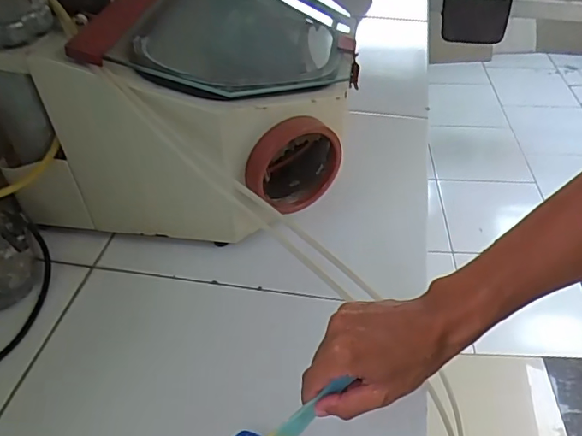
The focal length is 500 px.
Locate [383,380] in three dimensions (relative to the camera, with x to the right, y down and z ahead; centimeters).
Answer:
(6.9, 12.2, 37.0)

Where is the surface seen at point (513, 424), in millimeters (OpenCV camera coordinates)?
(591, 548, 1296)

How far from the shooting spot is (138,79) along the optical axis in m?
0.492

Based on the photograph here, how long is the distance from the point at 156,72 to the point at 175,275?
0.785 feet

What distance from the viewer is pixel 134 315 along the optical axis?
586 mm

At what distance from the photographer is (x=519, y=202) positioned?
1.874 metres

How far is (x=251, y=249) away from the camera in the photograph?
608mm

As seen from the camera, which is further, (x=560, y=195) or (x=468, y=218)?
(x=468, y=218)

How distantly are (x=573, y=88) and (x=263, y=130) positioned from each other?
2.389m

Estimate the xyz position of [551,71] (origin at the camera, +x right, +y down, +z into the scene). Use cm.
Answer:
(130.7, -73.6, 244.5)

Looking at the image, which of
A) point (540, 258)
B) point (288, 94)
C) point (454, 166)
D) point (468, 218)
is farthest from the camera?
point (454, 166)

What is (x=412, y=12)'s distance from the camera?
1396mm

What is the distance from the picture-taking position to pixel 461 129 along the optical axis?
86.02 inches

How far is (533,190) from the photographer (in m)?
1.911

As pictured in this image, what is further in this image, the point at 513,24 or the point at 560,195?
the point at 513,24

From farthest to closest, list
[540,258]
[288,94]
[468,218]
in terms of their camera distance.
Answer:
[468,218] → [288,94] → [540,258]

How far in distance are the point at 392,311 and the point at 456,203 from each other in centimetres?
153.3

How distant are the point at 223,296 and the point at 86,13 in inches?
13.22

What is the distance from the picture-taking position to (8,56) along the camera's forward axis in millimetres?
496

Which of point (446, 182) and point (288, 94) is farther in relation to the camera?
point (446, 182)

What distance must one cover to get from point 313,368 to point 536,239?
199 mm

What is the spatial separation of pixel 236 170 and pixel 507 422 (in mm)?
1138

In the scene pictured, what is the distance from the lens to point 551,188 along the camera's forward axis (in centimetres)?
201.5
